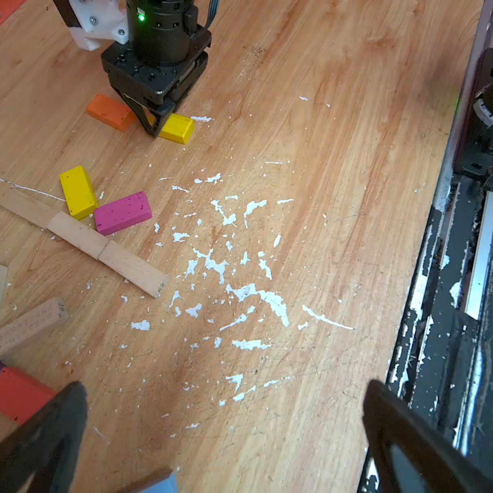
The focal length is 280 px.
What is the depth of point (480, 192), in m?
0.313
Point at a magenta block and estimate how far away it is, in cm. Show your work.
Pixel: (127, 211)
Endpoints: (95, 224), (149, 203)
Size in the image = √((149 − 95)² + (224 − 203)²) = 58 px
Actual size ≈ 6.3 cm
Depth = focal length × actual size ÷ size in the image = 280 × 6.3 ÷ 58 = 30.4 cm
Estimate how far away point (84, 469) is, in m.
0.242
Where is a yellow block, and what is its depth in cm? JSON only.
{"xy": [78, 190], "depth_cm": 32.8}
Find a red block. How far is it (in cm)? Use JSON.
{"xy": [18, 394], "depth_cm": 25.4}
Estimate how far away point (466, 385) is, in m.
0.247
